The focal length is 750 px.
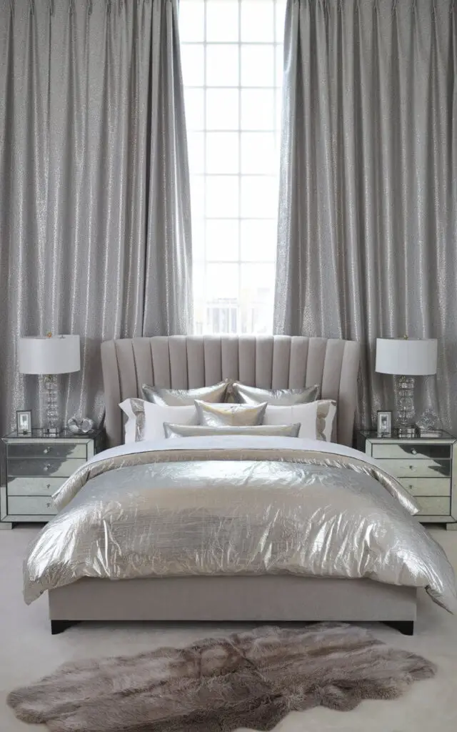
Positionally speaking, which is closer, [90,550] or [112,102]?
[90,550]

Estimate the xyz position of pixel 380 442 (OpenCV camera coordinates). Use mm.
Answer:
(961, 486, 4730)

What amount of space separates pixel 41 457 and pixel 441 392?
108 inches

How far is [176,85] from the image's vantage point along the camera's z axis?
16.9 feet

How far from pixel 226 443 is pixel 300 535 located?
85 centimetres

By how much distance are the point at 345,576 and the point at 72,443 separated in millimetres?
2231

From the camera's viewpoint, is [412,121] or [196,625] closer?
[196,625]

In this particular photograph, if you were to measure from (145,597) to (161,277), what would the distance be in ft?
8.56

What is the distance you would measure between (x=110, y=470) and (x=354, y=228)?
2464mm

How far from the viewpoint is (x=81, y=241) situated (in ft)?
16.8

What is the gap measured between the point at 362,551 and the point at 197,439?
1190mm

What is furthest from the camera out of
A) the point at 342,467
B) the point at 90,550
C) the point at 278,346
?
the point at 278,346

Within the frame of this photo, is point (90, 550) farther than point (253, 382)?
No

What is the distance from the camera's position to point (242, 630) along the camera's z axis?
3180mm

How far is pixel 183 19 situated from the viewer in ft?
17.2

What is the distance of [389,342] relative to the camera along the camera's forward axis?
189 inches

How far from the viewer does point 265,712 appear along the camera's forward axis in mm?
2557

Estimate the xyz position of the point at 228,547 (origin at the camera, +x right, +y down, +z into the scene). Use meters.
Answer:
(0.00, 0.75, 3.08)

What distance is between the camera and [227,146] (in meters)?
5.32

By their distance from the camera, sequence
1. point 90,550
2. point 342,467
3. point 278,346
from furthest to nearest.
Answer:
point 278,346, point 342,467, point 90,550

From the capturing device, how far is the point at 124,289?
514 centimetres

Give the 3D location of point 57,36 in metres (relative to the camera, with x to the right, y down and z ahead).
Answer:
(-1.15, -2.23, 5.04)

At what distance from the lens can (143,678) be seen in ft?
9.07
